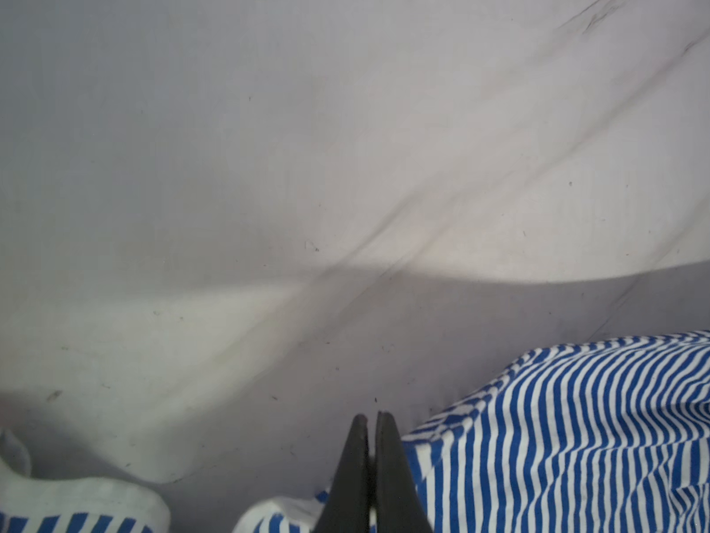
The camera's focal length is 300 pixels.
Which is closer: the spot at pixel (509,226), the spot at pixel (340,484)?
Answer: Looks like the spot at pixel (340,484).
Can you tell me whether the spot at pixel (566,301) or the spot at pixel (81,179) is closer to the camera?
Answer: The spot at pixel (81,179), by the look of it.
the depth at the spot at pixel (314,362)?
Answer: Looks like 5.9 inches.
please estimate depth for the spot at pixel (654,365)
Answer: The depth is 6.6 inches.
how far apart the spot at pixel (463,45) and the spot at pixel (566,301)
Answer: The distance is about 5.7 inches.
